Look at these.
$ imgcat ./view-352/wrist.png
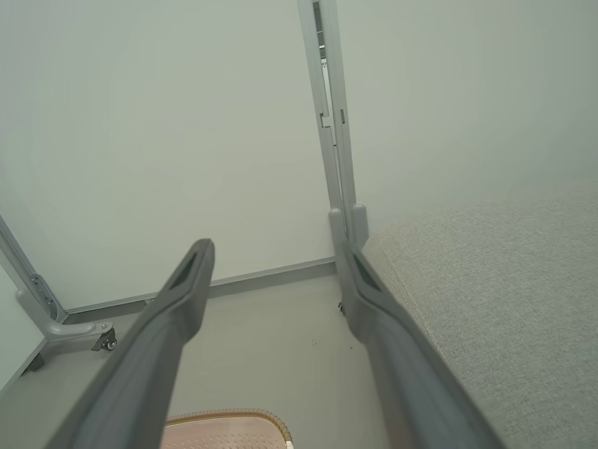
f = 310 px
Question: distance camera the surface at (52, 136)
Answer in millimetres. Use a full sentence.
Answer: The distance between the lens and the surface at (52, 136) is 720 mm.

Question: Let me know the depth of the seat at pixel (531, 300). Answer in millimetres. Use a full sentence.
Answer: Seen from the camera, the seat at pixel (531, 300) lies at a depth of 321 mm.

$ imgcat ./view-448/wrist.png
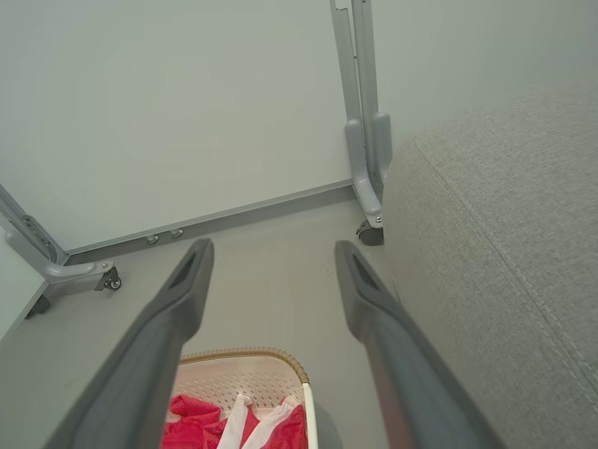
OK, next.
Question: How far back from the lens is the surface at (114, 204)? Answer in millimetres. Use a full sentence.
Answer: The z-distance from the camera to the surface at (114, 204) is 821 mm.

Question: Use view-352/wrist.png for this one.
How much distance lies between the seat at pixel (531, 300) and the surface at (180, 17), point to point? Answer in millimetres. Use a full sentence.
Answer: The direct distance between the seat at pixel (531, 300) and the surface at (180, 17) works out to 811 mm.

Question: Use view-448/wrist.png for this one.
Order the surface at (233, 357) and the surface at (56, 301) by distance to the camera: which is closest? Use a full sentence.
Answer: Comparing how far the surface at (233, 357) and the surface at (56, 301) are from the camera, the nearer is the surface at (233, 357).

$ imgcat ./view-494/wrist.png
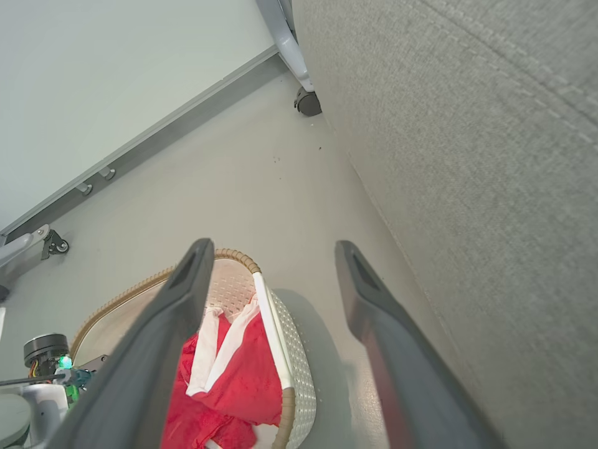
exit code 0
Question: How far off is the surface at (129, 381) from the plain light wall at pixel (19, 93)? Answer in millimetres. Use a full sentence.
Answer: A string stretched from the plain light wall at pixel (19, 93) to the surface at (129, 381) would measure 801 mm.

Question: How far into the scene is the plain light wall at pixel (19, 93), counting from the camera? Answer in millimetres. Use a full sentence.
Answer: The camera is separated from the plain light wall at pixel (19, 93) by 554 mm.

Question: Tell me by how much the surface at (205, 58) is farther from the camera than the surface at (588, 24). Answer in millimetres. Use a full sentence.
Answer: Behind the surface at (588, 24), at a greater camera distance, sits the surface at (205, 58), by 545 mm.

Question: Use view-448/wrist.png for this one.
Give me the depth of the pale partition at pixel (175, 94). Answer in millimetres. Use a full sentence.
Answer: The estimated depth of the pale partition at pixel (175, 94) from the camera is 672 mm.

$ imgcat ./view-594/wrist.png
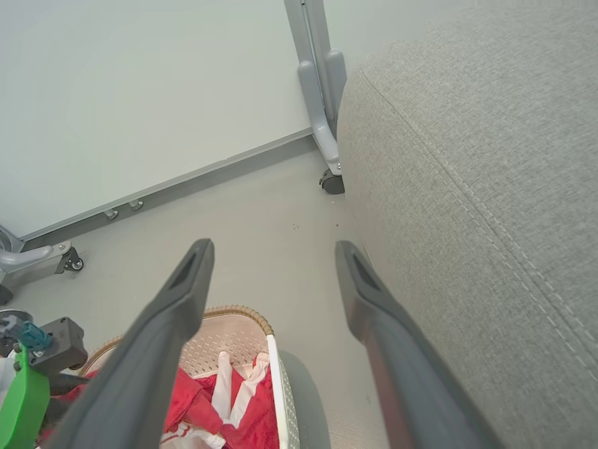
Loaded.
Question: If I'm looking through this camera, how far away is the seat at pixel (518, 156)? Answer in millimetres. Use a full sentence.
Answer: The seat at pixel (518, 156) sits 196 mm from the camera.

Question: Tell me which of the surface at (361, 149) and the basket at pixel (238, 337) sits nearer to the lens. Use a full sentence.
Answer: Out of the surface at (361, 149) and the basket at pixel (238, 337), closest to the camera is the surface at (361, 149).

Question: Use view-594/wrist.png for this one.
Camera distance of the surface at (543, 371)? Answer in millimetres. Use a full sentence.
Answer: The surface at (543, 371) is at a depth of 151 mm.

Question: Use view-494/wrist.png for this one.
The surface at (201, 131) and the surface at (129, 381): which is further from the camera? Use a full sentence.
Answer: Between the surface at (129, 381) and the surface at (201, 131), the one that lies farther from the camera is the surface at (201, 131).

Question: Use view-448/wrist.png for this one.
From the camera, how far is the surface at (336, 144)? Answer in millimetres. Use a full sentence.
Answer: From where the picture was taken, the surface at (336, 144) is about 785 mm away.

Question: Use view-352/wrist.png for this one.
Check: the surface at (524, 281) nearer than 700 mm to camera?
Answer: Yes.

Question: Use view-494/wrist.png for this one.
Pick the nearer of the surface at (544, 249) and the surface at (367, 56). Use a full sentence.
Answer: In the depth comparison of the surface at (544, 249) and the surface at (367, 56), the closer one is the surface at (544, 249).

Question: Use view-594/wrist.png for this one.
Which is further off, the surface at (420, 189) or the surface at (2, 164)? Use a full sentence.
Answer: Between the surface at (420, 189) and the surface at (2, 164), the greater distance from the camera belongs to the surface at (2, 164).

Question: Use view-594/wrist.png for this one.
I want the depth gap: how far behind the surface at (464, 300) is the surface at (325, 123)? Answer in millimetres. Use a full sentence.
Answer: With the surface at (464, 300) set to zero depth, the surface at (325, 123) sits at 565 mm.

